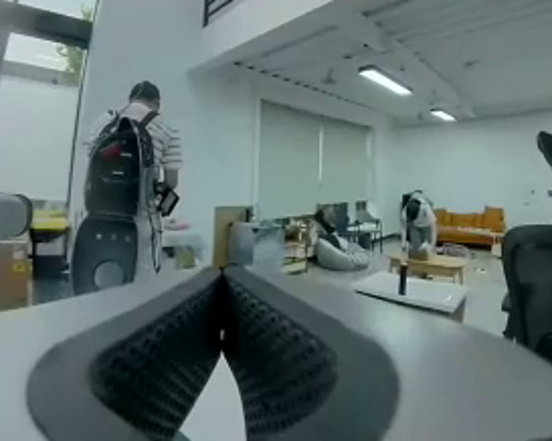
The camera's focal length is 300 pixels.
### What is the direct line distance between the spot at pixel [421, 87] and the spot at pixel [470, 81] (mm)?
About 745mm apart.

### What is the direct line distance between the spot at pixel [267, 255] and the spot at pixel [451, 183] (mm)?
About 3985mm apart.

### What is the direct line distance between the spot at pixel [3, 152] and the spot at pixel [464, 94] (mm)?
About 6404mm apart.

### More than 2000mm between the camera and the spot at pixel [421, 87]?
yes

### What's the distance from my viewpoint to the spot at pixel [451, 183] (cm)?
Close to 560.4cm.

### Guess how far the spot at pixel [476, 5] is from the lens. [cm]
Close to 194.6cm.

